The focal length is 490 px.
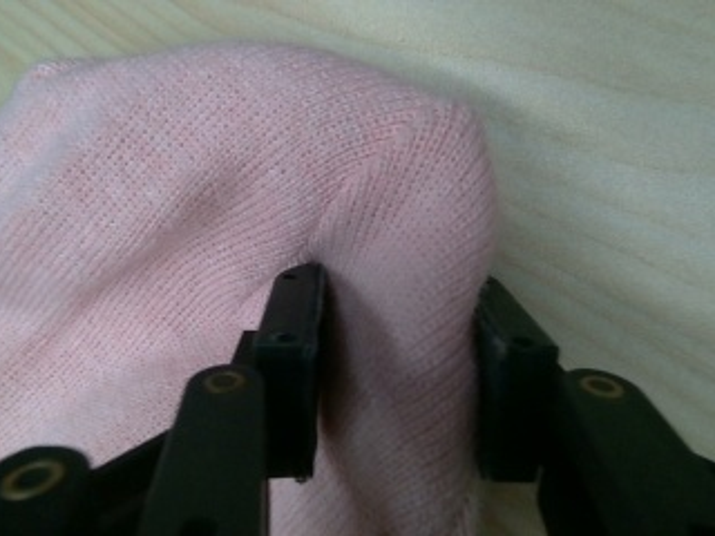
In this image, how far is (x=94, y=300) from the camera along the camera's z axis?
0.107 meters

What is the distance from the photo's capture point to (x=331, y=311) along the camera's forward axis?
0.089m

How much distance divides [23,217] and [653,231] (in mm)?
131

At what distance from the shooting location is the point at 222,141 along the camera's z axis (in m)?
0.089

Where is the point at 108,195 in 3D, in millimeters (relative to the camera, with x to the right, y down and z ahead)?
(-49, -14, 93)

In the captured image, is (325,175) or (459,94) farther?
(459,94)

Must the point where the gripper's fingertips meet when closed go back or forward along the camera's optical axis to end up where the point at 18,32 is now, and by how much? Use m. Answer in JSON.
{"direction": "forward", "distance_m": 0.043}

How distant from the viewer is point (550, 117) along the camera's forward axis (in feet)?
0.362

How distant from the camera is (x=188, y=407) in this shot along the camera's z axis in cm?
6.2

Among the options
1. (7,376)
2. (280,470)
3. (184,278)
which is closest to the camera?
(280,470)

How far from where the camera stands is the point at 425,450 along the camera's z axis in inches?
3.06

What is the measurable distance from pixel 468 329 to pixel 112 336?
8.2 centimetres

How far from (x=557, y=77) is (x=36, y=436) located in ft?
0.513

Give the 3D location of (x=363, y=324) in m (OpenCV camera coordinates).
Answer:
(0.001, 0.010, 0.084)

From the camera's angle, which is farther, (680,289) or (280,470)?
(680,289)

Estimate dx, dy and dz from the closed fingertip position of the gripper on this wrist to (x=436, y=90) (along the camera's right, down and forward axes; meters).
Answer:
(0.016, -0.049, 0.004)

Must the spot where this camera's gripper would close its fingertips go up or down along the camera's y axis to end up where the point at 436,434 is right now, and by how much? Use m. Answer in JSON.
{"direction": "down", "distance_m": 0.020}

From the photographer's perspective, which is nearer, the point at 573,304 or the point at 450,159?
the point at 450,159

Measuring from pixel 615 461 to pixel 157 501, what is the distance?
48mm

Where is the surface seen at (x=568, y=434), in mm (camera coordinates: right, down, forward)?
(27, 21, 62)

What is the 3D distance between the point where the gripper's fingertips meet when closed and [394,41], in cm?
6.3

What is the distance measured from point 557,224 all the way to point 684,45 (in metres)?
0.044

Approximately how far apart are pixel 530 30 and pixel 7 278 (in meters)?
0.130

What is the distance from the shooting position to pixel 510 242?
0.112m

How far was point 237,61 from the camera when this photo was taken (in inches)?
3.55

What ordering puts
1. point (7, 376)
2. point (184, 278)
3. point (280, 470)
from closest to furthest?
point (280, 470)
point (184, 278)
point (7, 376)

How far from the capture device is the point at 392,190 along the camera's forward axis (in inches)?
3.34
